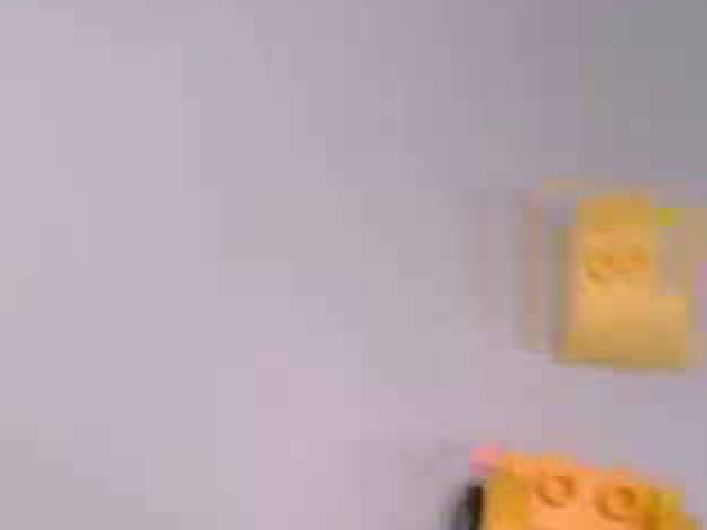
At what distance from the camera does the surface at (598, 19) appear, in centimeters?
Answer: 32.9cm
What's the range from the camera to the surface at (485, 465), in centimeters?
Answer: 25.9cm
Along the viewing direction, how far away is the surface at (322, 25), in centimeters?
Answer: 32.3cm
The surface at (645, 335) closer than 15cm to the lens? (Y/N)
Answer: N
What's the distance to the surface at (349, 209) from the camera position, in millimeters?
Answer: 292mm
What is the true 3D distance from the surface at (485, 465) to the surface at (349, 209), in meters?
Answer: 0.093m
